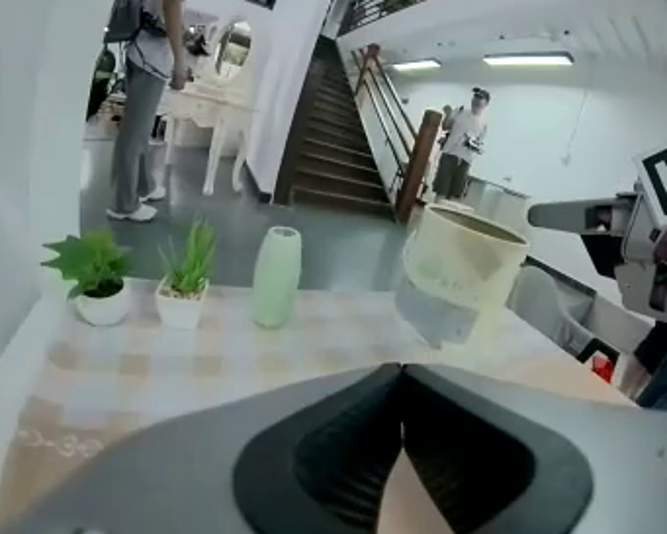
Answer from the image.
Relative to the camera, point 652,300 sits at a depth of 16 centimeters.
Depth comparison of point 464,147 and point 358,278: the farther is point 464,147.
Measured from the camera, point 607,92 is 184 centimeters away.
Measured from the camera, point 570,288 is 235 centimeters away.
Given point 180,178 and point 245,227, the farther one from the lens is point 180,178.
